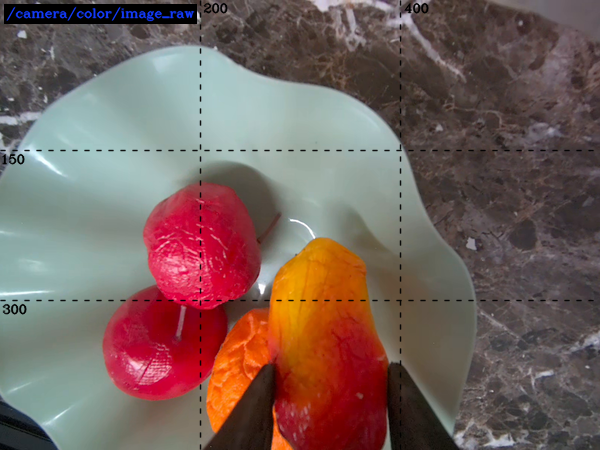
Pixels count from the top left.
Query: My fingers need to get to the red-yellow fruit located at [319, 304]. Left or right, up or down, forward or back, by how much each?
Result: I'd say 0.2 inches to the left, 1.1 inches up and 0.1 inches forward.
